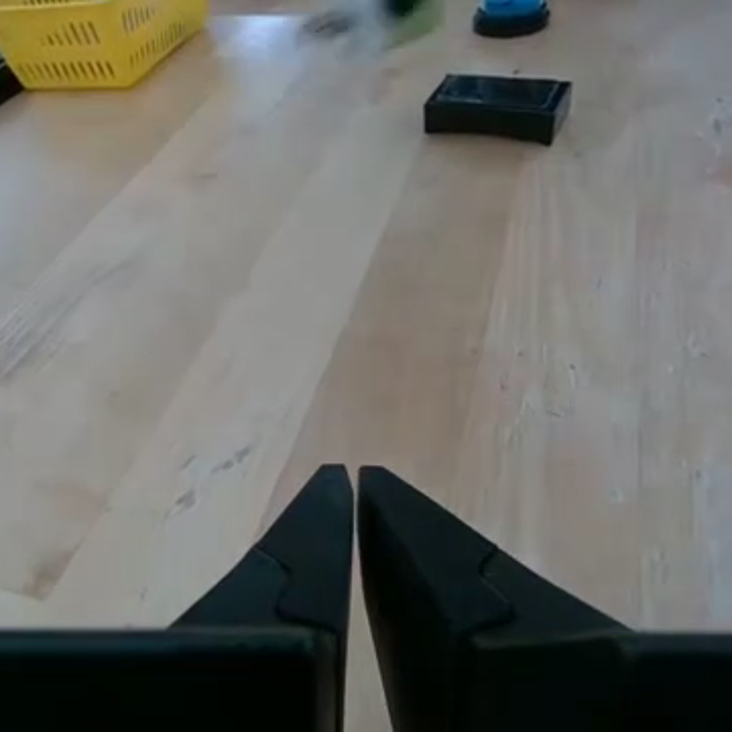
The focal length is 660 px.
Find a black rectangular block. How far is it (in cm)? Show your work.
Location: (499, 106)
Opposite edges: (428, 99), (566, 113)
Size in the image = √((566 - 428)² + (113 - 99)²) = 139 px
Actual size ≈ 6.3 cm
Distance = focal length · actual size / size in the image = 660 · 6.3 / 139 = 29.9 cm
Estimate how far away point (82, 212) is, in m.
0.320
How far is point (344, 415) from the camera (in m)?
0.201
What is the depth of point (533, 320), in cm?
21.8
